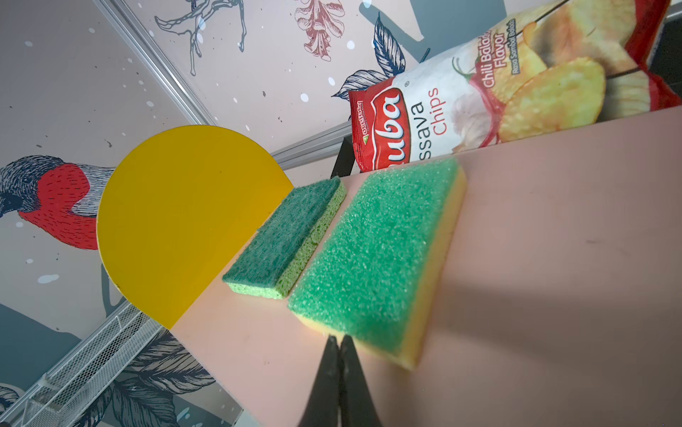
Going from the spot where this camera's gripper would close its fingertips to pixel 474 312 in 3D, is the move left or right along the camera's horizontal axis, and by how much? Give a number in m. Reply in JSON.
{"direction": "right", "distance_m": 0.057}

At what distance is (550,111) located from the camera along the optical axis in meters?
0.18

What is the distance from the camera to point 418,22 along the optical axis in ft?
0.96

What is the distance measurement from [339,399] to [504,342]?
6.4 cm

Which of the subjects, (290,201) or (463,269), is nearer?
(463,269)

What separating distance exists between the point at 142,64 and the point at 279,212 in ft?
1.92

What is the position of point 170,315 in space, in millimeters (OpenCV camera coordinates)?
(-158, 92, 223)

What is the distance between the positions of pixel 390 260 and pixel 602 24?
7.86 inches

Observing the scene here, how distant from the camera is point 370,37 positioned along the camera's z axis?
0.33m

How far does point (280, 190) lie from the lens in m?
0.32

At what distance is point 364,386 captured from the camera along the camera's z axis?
2.70 inches

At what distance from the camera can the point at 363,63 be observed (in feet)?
1.17

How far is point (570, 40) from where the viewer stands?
162 mm

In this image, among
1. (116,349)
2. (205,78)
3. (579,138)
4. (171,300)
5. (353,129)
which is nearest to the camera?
(579,138)

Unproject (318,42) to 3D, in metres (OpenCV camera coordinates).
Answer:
(-0.033, -0.242, 0.369)

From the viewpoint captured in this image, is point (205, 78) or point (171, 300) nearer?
point (171, 300)

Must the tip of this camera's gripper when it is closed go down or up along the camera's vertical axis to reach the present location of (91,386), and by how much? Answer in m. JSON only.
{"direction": "down", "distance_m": 0.235}

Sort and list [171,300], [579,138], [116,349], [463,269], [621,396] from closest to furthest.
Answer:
[621,396] → [463,269] → [579,138] → [171,300] → [116,349]

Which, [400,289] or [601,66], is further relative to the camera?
[601,66]

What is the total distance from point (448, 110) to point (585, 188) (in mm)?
140

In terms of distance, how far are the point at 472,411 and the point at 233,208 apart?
0.26 metres

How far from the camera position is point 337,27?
342mm

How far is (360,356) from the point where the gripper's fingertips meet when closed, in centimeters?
2.2

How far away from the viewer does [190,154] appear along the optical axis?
0.796ft

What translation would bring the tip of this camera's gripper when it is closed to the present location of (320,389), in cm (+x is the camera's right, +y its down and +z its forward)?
(-0.4, -0.3, -2.7)

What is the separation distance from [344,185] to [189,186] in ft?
0.51

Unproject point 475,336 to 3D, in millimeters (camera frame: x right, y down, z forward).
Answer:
(53, 46, 94)
